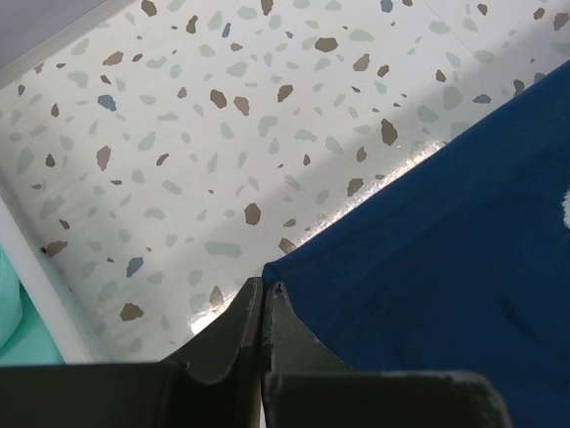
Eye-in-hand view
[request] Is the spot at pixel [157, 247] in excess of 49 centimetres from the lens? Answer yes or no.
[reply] no
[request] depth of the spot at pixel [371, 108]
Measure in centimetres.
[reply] 34.9 centimetres
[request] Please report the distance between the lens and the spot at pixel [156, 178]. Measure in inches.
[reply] 13.4 inches
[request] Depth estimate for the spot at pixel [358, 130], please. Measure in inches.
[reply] 13.6 inches
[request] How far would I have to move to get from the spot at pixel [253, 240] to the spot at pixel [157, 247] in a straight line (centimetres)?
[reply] 8.2 centimetres
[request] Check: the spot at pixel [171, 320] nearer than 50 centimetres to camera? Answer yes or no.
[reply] yes
